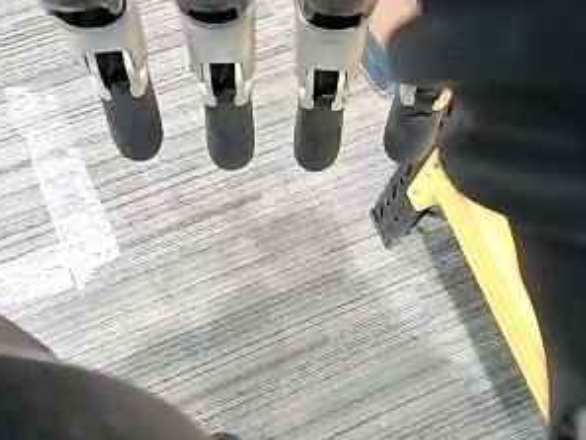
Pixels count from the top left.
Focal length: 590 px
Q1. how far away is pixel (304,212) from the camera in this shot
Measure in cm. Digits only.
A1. 65.6

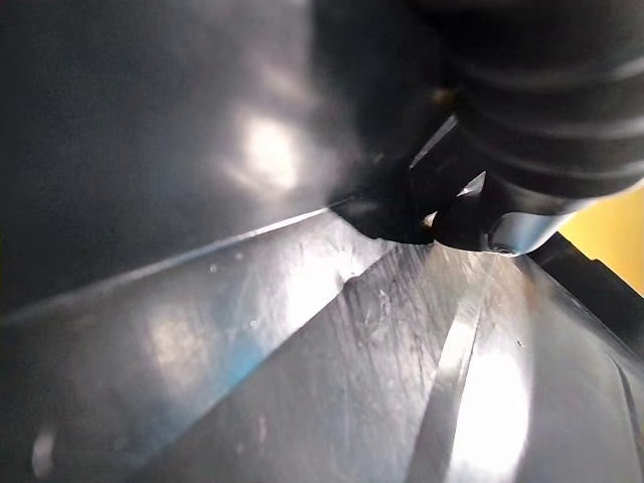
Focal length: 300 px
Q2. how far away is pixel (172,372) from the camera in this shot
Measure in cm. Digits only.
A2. 4.6

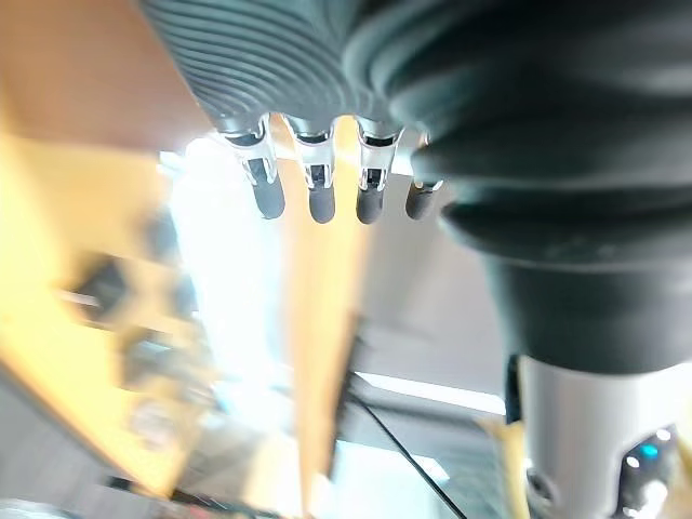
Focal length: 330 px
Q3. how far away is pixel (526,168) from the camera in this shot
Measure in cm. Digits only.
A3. 5.0

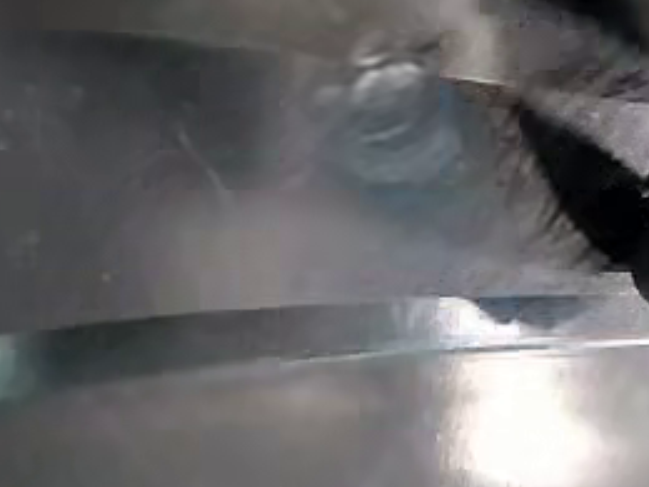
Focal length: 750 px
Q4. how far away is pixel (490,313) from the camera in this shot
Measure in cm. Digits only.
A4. 10.8

